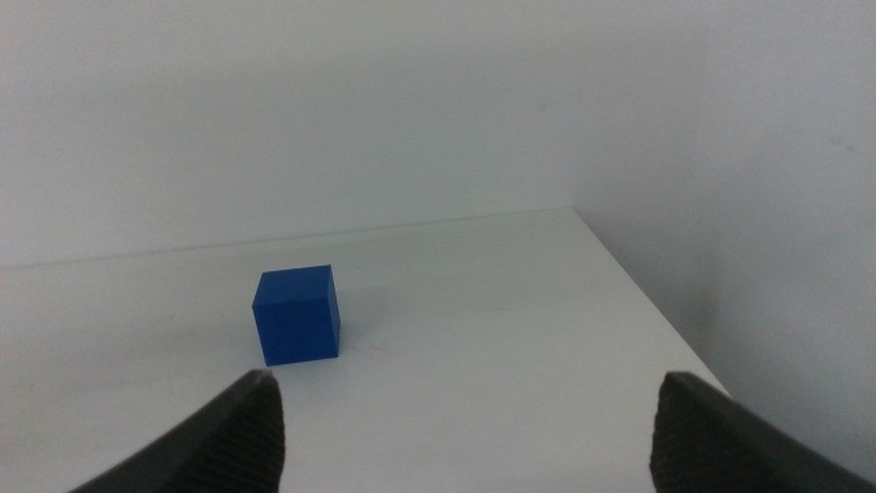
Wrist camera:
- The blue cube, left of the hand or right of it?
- Left
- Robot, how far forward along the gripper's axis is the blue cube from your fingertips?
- 11.3 in
